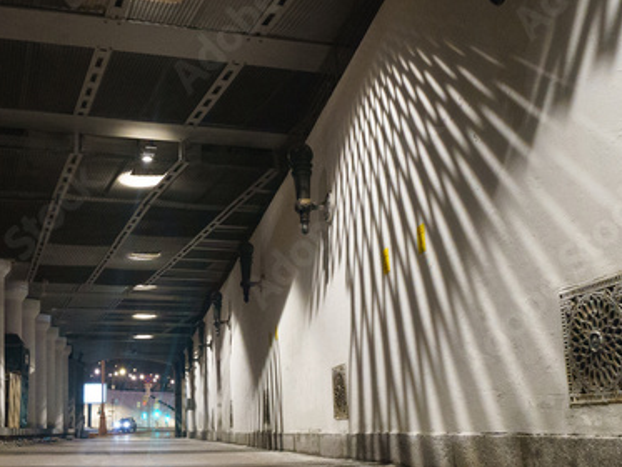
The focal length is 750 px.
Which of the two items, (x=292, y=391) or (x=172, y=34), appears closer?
(x=172, y=34)

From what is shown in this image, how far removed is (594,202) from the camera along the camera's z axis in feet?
14.3

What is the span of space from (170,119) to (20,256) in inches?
397

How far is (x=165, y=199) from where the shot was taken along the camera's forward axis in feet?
45.9

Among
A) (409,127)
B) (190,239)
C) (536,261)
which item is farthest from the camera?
(190,239)

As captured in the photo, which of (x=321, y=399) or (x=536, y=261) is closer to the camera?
(x=536, y=261)

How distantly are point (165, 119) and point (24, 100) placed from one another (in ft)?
6.64

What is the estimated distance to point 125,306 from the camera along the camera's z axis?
86.9 feet

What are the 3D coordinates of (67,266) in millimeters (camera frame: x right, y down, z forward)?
(-6791, 899, 20007)

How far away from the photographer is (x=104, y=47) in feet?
27.7

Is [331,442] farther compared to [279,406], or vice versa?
[279,406]

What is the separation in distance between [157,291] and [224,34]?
15724 millimetres

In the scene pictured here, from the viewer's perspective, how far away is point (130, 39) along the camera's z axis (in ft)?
27.4

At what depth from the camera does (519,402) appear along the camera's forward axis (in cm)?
498

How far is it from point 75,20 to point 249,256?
7.72 metres

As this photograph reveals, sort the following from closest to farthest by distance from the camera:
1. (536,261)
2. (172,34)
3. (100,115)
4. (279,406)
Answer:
(536,261) < (172,34) < (100,115) < (279,406)

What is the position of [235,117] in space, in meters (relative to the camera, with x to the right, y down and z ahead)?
(-1.13, -1.65, 10.83)

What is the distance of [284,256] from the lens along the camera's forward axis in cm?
1228

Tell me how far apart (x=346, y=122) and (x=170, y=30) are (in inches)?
86.8

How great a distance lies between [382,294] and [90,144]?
5.64 meters

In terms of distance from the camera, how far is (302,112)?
10.8 m

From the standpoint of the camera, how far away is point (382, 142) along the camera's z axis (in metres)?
7.52

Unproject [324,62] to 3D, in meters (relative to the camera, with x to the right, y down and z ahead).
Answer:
(0.08, -2.03, 9.31)
